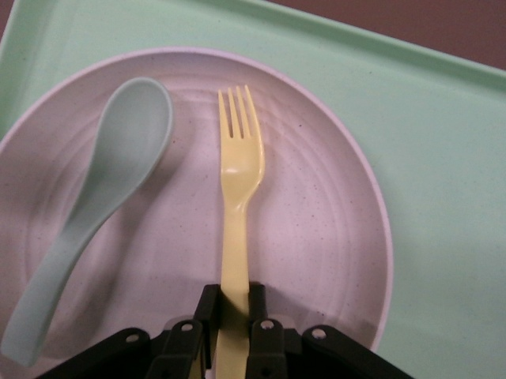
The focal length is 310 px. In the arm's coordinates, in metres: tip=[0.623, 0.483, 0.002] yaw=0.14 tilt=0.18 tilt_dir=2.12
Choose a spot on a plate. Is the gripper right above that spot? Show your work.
Plate: pixel (320, 238)
Where the gripper would land: (234, 301)
Gap right in the image ≈ 0.045 m
Gap up in the image ≈ 0.034 m
Image right, in the arm's axes = (cos(yaw), sin(yaw)) = (cos(0.14), sin(0.14)) = (0.990, 0.140)
Image up, in the arm's axes = (-sin(yaw), cos(yaw)) = (-0.140, 0.990)
Move = gap right × image right + gap up × image up = 0.045 × (0.990, 0.140) + 0.034 × (-0.140, 0.990) = (0.040, 0.040) m
New position = tip + move = (0.623, 0.483) + (0.040, 0.040) = (0.663, 0.523) m
Distance to move = √(0.040² + 0.040²) = 0.057 m
Lined up (within 0.02 m)? 0.057 ≥ 0.02, so no
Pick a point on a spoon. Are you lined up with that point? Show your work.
Spoon: pixel (134, 133)
Where the gripper would land: (234, 301)
Gap right in the image ≈ -0.046 m
Gap up in the image ≈ 0.088 m
Image right, in the arm's axes = (cos(yaw), sin(yaw)) = (cos(0.14), sin(0.14)) = (0.990, 0.140)
Image up, in the arm's axes = (-sin(yaw), cos(yaw)) = (-0.140, 0.990)
Move = gap right × image right + gap up × image up = -0.046 × (0.990, 0.140) + 0.088 × (-0.140, 0.990) = (-0.058, 0.081) m
New position = tip + move = (0.623, 0.483) + (-0.058, 0.081) = (0.565, 0.564) m
Distance to move = √((-0.058)² + 0.081²) = 0.100 m
Lined up (within 0.02 m)? 0.100 ≥ 0.02, so no
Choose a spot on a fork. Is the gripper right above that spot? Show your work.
Fork: pixel (243, 161)
Where the gripper would land: (234, 301)
Gap right in the image ≈ 0.006 m
Gap up in the image ≈ 0.074 m
Image right, in the arm's axes = (cos(yaw), sin(yaw)) = (cos(0.14), sin(0.14)) = (0.990, 0.140)
Image up, in the arm's axes = (-sin(yaw), cos(yaw)) = (-0.140, 0.990)
Move = gap right × image right + gap up × image up = 0.006 × (0.990, 0.140) + 0.074 × (-0.140, 0.990) = (-0.004, 0.074) m
New position = tip + move = (0.623, 0.483) + (-0.004, 0.074) = (0.619, 0.557) m
Distance to move = √((-0.004)² + 0.074²) = 0.074 m
Lined up (within 0.02 m)? 0.074 ≥ 0.02, so no
